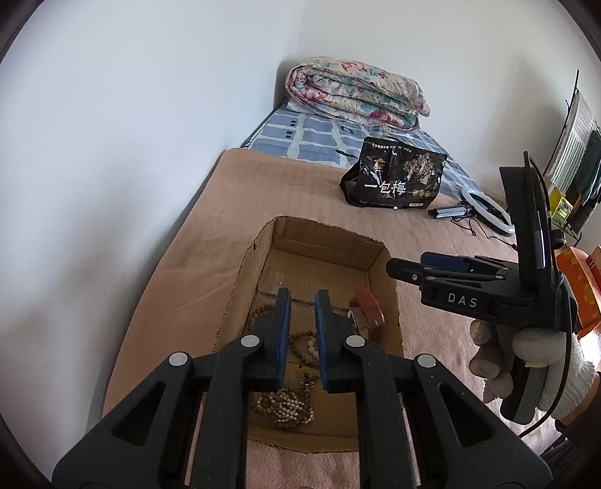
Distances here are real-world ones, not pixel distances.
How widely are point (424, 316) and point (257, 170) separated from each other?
0.44 metres

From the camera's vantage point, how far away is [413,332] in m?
0.28

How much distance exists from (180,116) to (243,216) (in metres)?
0.20

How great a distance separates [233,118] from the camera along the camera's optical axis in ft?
1.73

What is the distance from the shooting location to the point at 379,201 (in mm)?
477

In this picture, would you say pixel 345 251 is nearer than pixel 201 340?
No

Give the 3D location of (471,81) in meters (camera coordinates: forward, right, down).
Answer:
(1.044, 1.280, -1.198)

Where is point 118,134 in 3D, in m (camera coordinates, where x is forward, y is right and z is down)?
(0.175, -0.199, -0.117)

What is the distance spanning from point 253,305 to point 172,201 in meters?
0.22

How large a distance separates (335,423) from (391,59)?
5.794 ft

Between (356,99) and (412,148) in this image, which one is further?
(356,99)

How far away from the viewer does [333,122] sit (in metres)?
0.97

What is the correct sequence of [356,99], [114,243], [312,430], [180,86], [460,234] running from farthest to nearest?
[356,99] → [460,234] → [180,86] → [114,243] → [312,430]

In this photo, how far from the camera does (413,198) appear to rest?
48.8 cm

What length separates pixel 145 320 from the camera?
229 mm

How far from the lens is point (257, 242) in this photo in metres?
0.28

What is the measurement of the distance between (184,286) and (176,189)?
17.1cm

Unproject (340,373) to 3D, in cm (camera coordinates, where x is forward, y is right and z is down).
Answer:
(6.6, 1.3, 4.1)

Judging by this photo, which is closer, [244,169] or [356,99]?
[244,169]

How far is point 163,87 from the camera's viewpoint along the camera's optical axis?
0.22 meters

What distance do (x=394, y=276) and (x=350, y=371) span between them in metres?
0.15

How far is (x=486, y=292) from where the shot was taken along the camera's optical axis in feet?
0.35

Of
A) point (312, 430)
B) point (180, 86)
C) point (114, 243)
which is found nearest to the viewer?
point (312, 430)
